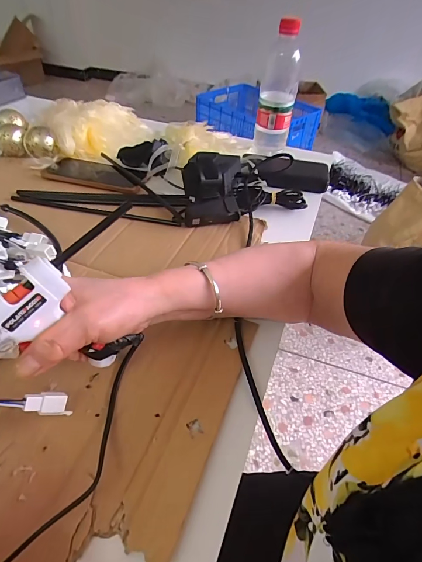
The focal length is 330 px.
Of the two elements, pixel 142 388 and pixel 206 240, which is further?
pixel 206 240

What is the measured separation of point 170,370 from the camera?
0.31 m

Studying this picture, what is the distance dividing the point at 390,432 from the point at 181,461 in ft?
0.52

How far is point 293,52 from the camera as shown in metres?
0.55

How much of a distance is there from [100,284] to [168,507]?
0.563 feet

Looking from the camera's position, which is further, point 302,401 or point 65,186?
point 302,401

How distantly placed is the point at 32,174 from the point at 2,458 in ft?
1.50

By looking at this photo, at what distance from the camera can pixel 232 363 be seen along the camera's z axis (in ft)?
1.07

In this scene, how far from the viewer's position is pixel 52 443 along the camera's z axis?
263 millimetres

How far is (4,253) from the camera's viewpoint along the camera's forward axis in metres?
0.36

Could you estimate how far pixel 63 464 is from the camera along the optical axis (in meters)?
0.25

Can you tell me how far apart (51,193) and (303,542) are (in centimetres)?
55.1

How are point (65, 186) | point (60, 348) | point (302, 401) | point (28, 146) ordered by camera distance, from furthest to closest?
point (302, 401)
point (28, 146)
point (65, 186)
point (60, 348)

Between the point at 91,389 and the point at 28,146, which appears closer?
the point at 91,389

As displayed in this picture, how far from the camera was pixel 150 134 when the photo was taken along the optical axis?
0.72 meters

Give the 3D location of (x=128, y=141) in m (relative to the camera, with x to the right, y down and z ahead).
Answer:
(-0.174, -0.294, 0.692)

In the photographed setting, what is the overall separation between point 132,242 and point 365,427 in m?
0.33

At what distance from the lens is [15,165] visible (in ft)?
1.89

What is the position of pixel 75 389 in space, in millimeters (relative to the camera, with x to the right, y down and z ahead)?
(-122, 98, 296)

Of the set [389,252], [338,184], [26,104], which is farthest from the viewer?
[338,184]

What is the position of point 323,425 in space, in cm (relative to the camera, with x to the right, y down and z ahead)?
(36.6, 47.1, 106.7)

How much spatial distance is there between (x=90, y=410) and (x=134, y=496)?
0.255 feet

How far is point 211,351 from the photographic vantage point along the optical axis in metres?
0.33
